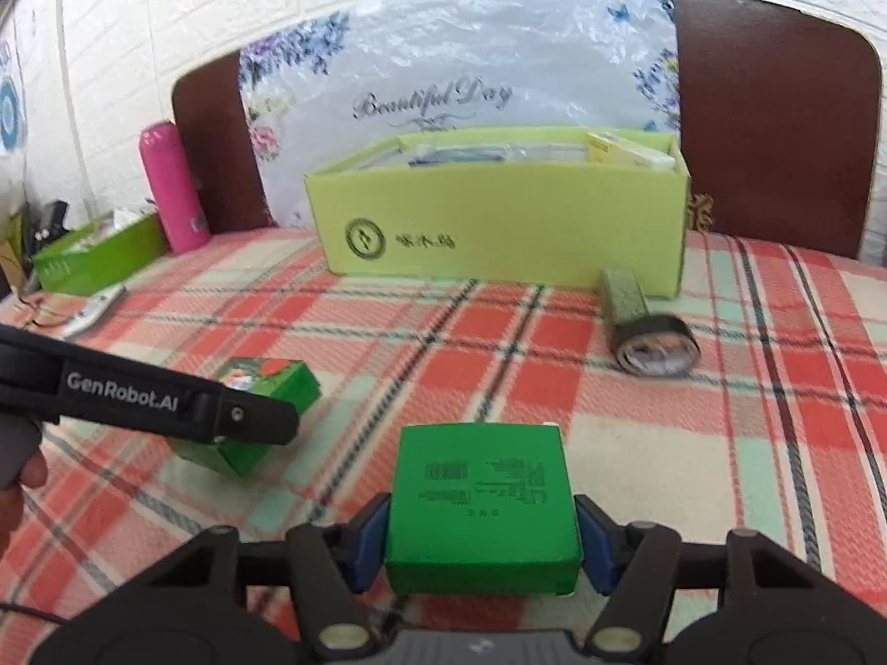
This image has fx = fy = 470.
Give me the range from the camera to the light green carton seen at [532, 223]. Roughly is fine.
29cm

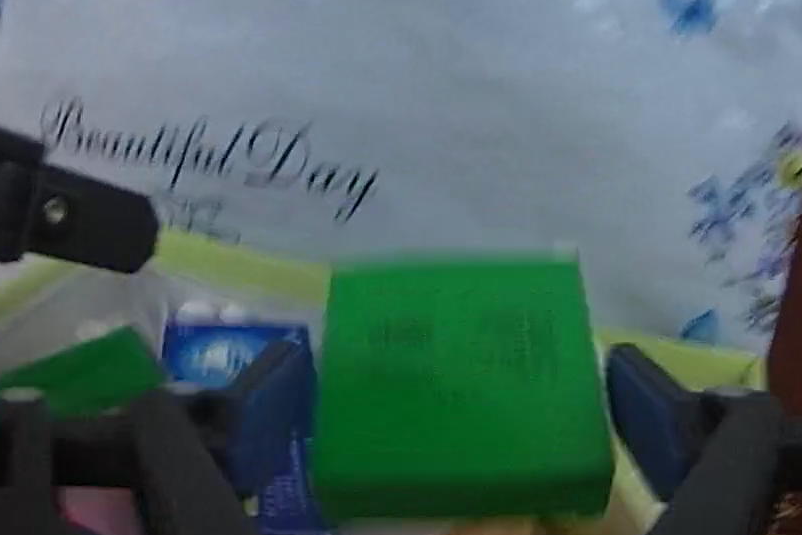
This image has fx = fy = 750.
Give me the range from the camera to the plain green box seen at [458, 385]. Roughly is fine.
13cm

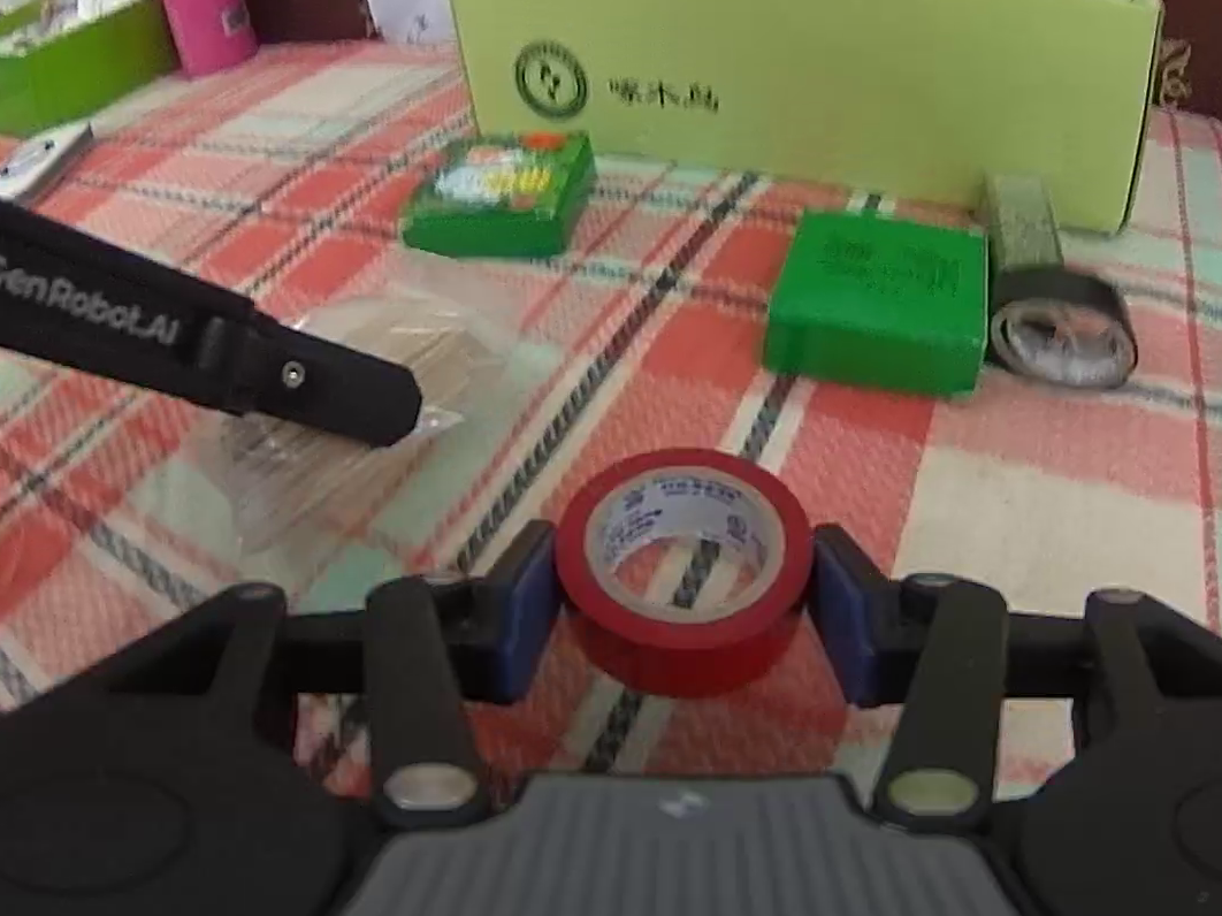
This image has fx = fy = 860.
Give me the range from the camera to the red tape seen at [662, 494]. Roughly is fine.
14cm

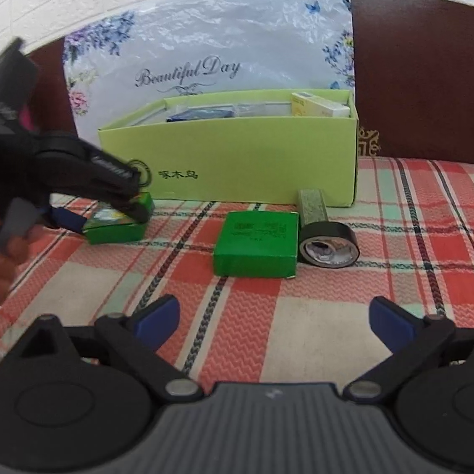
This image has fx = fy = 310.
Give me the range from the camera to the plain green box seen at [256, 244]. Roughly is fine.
23cm

